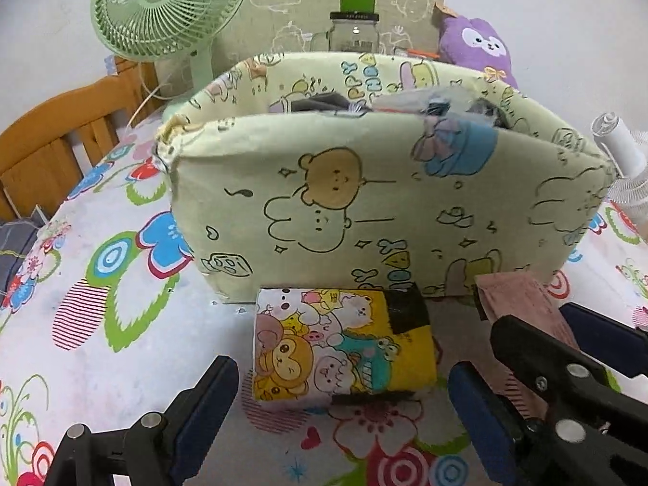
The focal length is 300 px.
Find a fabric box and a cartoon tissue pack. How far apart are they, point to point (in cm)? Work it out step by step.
Fabric box: at (377, 212), depth ≈ 10.2 cm
Cartoon tissue pack: at (343, 342), depth ≈ 11.2 cm
Gap in the image plane ≈ 4.9 cm
Depth gap = 11.2 − 10.2 = 1.0 cm
Distance = √(gap in the image plane² + depth gap²) = √(4.9² + 1.0²) = 5.0 cm
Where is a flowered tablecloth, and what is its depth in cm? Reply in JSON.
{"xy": [97, 376], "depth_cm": 11.7}
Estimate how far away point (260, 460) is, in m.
0.103
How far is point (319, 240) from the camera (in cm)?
11.0
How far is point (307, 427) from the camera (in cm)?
11.4
